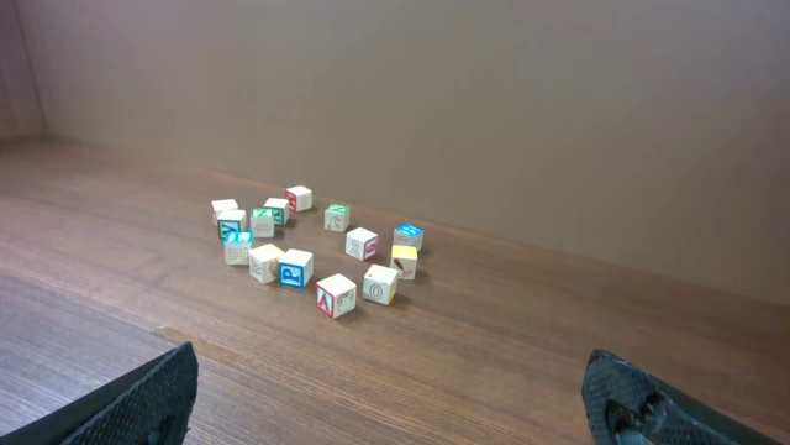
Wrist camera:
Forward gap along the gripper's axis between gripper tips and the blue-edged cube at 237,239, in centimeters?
The along-axis distance from the fingertips to the blue-edged cube at 237,239 works out to 34.5 cm.
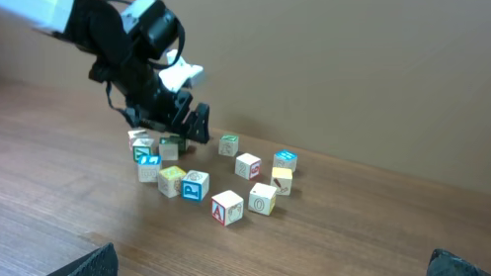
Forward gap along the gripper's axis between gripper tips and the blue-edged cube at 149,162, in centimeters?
The along-axis distance from the fingertips to the blue-edged cube at 149,162 works out to 34.2 cm.
